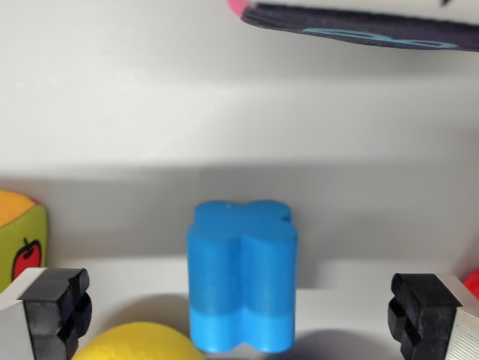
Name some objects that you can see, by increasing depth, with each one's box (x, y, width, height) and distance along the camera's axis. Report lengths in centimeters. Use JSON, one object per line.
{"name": "blue clover-shaped block", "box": [188, 201, 109, 151], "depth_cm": 11.9}
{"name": "red object", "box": [12, 238, 30, 42], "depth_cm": 13.6}

